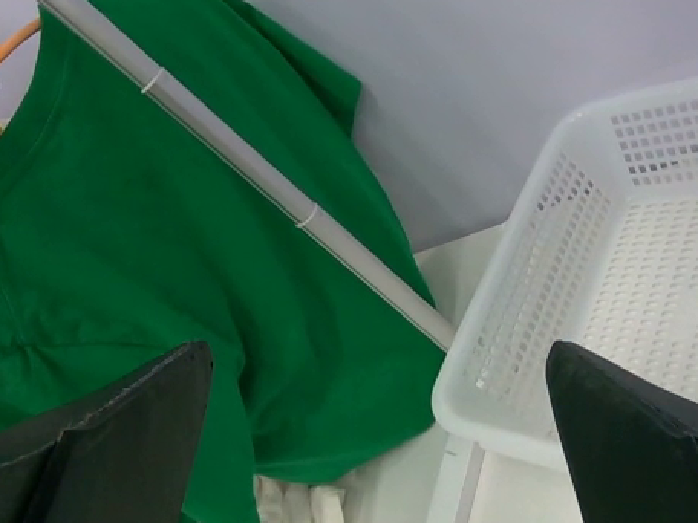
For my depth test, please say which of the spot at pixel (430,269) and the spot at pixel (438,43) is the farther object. The spot at pixel (430,269)
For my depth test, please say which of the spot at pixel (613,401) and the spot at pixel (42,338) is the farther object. The spot at pixel (42,338)
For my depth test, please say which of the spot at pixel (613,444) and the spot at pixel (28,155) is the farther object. The spot at pixel (28,155)
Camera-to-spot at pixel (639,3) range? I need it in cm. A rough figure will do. 49 cm
